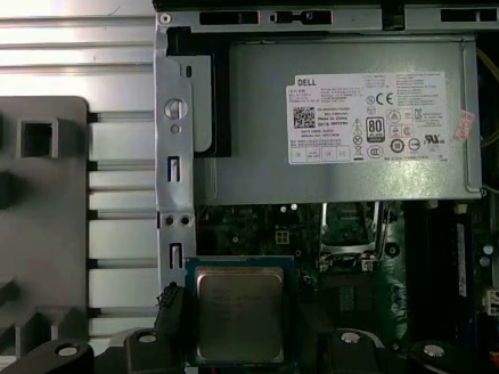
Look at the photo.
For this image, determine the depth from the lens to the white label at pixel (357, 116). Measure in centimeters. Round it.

22 centimeters.

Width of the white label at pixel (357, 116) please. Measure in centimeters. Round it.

4 centimeters.

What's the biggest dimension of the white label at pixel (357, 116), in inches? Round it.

3 inches.

